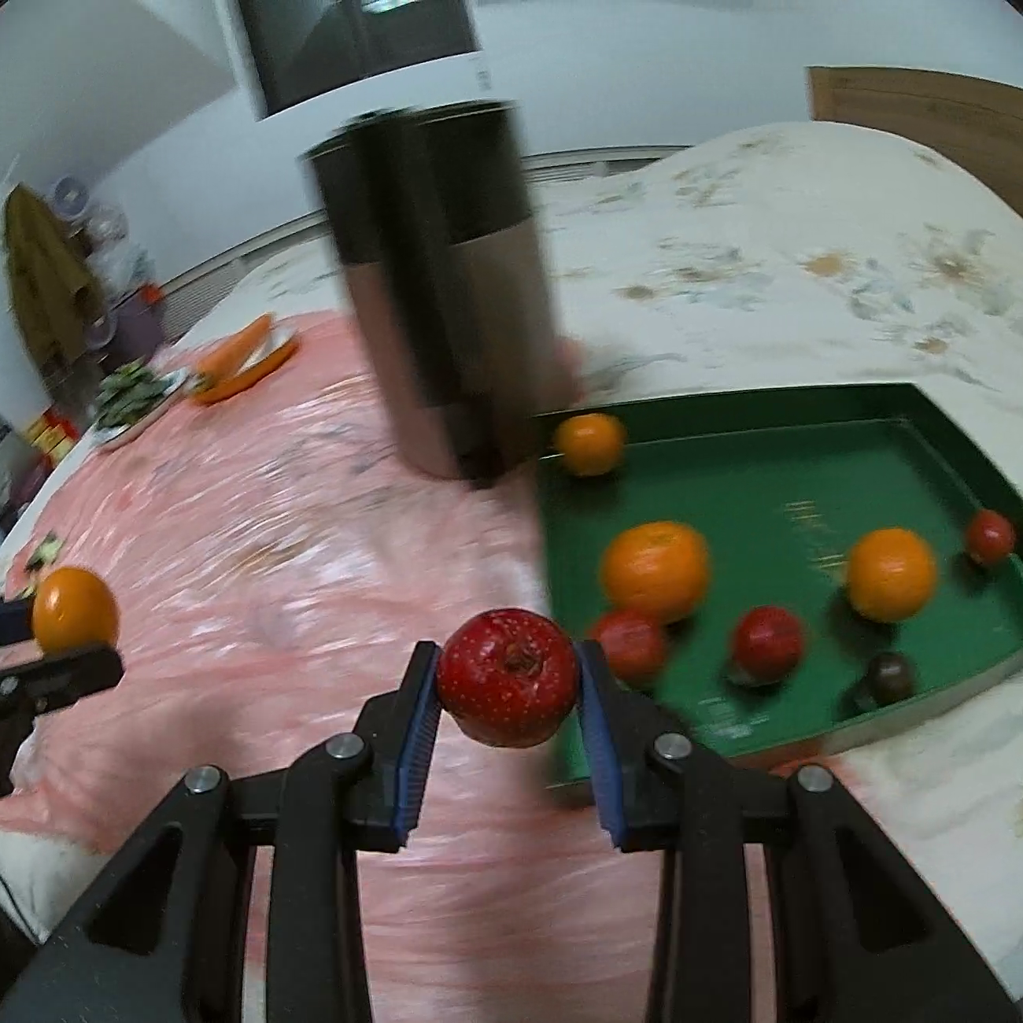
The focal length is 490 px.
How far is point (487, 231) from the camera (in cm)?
22.1
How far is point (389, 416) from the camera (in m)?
0.325
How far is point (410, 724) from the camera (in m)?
0.086
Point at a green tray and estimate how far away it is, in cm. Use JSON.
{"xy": [784, 479], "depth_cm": 25.3}
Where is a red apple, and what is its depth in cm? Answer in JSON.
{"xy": [507, 676], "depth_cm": 9.7}
